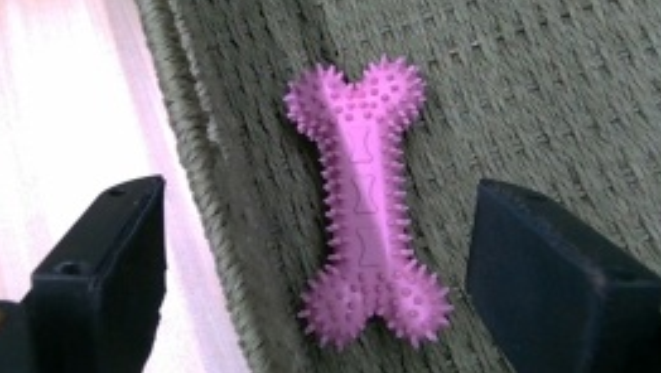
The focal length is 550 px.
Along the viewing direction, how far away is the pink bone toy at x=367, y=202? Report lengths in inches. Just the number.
8.7
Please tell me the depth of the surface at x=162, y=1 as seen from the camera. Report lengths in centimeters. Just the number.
14.8
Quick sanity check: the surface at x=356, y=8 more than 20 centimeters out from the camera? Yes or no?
Yes.
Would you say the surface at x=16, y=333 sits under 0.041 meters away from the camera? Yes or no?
No.
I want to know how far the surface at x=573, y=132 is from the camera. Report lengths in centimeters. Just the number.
25.2
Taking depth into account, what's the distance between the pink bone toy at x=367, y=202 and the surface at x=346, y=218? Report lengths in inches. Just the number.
0.4
